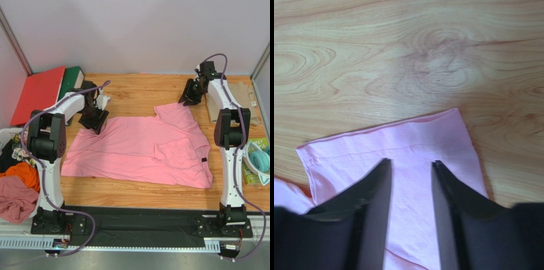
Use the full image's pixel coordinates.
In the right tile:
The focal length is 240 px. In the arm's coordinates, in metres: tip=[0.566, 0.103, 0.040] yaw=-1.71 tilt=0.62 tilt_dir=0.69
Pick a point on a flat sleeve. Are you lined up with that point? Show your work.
Flat sleeve: at (411, 140)
Where the gripper would land if lowered vertically: (422, 149)
Offset right in the image ≈ -0.009 m
Offset up in the image ≈ 0.005 m
Image right, in the arm's axes = (cos(yaw), sin(yaw)) = (cos(-1.71), sin(-1.71)) = (-0.139, -0.990)
Image up, in the arm's axes = (-sin(yaw), cos(yaw)) = (0.990, -0.139)
Move = offset right × image right + offset up × image up = -0.009 × (-0.139, -0.990) + 0.005 × (0.990, -0.139) = (0.006, 0.008) m
Target = tip + move = (0.566, 0.103) + (0.006, 0.008) = (0.572, 0.111) m
Length of the move = √(0.006² + 0.008²) = 0.010 m
Lined up (within 0.02 m)? 0.010 < 0.02, so yes
